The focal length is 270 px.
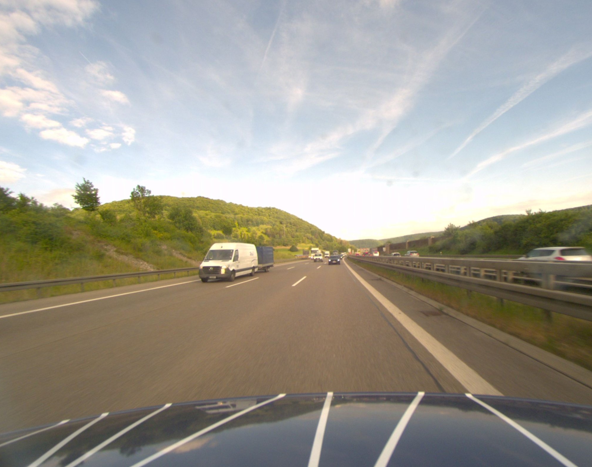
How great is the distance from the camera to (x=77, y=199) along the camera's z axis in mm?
35747

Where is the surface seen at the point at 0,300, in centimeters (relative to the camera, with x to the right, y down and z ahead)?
(-1298, 311, 1371)

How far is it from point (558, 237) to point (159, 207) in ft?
251

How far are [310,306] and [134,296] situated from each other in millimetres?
9017

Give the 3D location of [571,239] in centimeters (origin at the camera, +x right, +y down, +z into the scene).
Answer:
(2970, 53, 2525)

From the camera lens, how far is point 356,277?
1737 centimetres

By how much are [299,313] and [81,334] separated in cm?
508

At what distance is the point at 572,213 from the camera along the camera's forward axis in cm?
2744

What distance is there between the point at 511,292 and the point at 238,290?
1149 centimetres

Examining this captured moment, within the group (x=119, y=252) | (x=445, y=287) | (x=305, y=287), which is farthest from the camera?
(x=119, y=252)

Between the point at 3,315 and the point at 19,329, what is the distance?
2.97 metres

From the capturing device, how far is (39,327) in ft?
25.3

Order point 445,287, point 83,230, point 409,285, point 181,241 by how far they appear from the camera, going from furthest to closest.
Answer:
1. point 181,241
2. point 83,230
3. point 409,285
4. point 445,287

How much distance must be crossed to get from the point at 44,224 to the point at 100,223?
8.81m

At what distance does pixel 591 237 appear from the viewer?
77.4 feet

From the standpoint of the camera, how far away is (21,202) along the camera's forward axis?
2655 centimetres

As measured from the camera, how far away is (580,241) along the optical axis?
2439 cm

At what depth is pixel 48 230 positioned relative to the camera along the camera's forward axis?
885 inches

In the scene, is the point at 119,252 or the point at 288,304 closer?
the point at 288,304

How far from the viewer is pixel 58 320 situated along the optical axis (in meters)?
8.50

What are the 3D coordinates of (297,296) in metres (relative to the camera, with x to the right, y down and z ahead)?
(0.14, 2.56, 10.69)

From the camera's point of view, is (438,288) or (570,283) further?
(438,288)

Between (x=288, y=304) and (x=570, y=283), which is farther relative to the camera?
(x=288, y=304)
